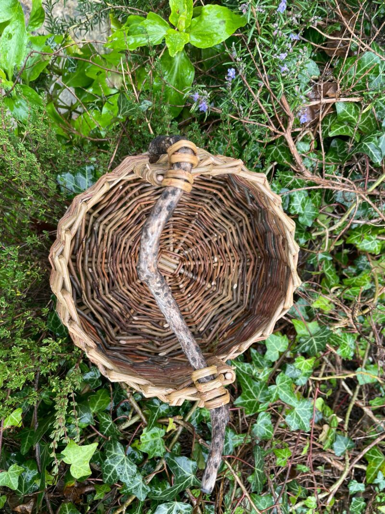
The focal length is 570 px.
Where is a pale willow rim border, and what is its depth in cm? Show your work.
Pixel: (156, 179)
Edge pixels: (76, 344), (263, 175)
Size in the image = √((263 - 76)² + (344 - 175)²) = 252 px
Real size ≈ 26.7 cm
Distance = focal length × real size / size in the image = 570 × 26.7 / 252 = 60.4 cm
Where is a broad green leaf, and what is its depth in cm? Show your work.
Pixel: (174, 79)
Edge pixels: (172, 114), (178, 52)
Size in the image = √((178 - 172)² + (114 - 52)²) = 62 px
Real size ≈ 8.1 cm
Distance = focal length × real size / size in the image = 570 × 8.1 / 62 = 74.5 cm
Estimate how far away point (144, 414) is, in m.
0.745
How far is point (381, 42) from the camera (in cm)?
74.7
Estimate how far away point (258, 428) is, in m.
0.771
